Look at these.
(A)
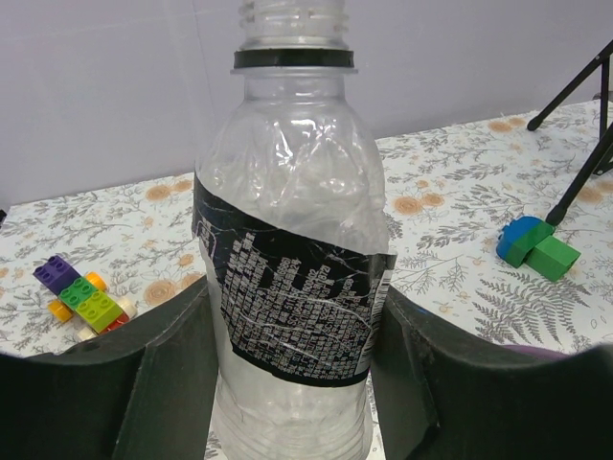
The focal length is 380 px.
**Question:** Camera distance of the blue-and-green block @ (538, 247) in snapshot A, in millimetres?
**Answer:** 439

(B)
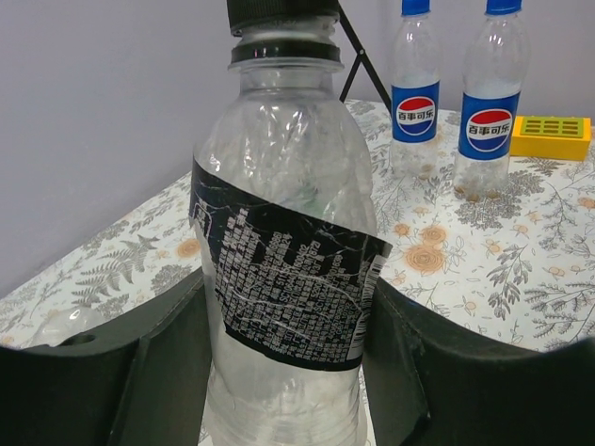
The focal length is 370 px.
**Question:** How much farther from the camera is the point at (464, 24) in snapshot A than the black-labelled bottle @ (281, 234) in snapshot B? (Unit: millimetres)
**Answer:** 501

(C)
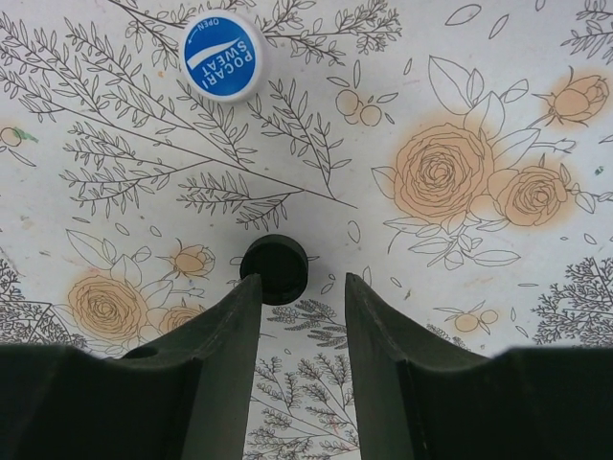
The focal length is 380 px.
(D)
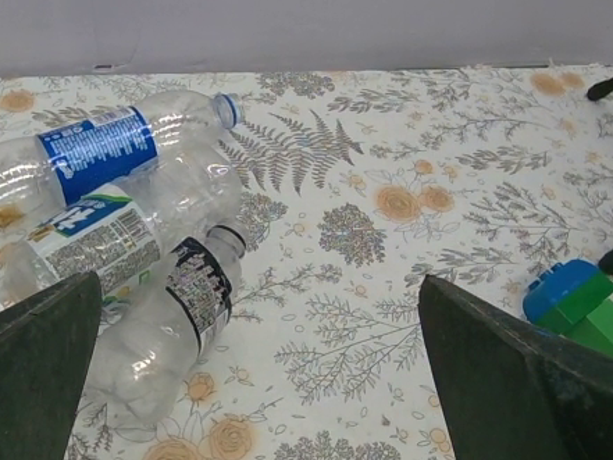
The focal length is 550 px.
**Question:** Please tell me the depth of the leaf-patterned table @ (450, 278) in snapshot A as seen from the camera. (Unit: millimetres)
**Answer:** 454

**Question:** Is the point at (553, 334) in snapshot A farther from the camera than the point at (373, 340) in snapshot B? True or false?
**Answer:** True.

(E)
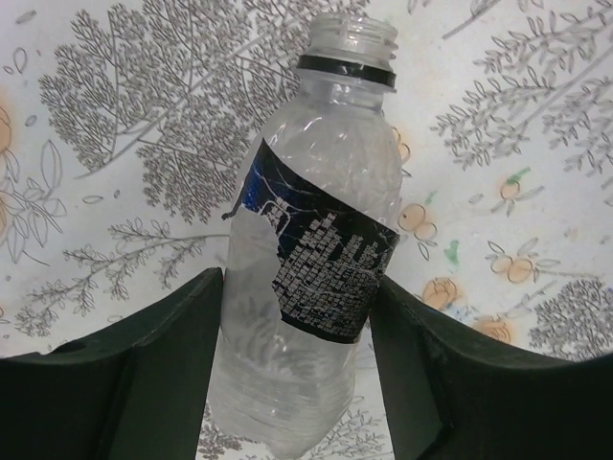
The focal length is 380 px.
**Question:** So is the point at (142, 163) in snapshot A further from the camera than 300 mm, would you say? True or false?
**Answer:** True.

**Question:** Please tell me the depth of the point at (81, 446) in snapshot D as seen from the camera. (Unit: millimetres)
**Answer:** 325

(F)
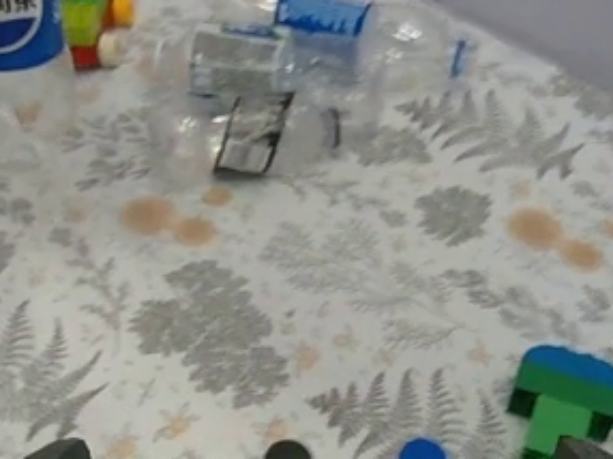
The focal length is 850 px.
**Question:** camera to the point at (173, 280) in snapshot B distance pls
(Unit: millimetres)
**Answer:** 477

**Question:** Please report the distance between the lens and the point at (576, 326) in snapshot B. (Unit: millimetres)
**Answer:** 332

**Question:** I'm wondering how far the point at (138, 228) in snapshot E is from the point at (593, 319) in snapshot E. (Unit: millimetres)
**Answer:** 226

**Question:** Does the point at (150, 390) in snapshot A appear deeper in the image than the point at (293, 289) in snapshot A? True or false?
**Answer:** False.

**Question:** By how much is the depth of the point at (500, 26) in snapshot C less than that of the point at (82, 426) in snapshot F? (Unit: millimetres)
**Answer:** 382

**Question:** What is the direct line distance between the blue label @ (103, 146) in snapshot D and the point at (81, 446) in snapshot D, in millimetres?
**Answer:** 205

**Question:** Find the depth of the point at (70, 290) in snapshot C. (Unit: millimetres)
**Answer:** 186

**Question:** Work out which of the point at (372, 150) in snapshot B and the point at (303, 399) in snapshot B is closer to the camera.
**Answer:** point at (303, 399) in snapshot B

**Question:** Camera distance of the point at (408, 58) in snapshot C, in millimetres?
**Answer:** 138

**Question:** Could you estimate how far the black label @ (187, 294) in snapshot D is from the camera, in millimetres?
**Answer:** 335

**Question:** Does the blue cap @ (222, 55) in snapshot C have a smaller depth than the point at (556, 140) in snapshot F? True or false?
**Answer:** True.

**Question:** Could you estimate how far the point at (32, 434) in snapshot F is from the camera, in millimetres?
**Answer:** 512

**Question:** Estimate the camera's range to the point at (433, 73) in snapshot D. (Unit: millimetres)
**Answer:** 619

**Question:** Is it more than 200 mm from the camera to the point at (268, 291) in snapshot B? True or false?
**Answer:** False.

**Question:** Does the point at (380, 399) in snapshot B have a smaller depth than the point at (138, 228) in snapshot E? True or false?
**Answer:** True.

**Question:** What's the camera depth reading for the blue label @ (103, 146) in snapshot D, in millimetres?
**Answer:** 390

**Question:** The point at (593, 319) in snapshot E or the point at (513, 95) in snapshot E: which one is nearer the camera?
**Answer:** point at (513, 95) in snapshot E

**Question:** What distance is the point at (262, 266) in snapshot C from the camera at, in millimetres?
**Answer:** 168

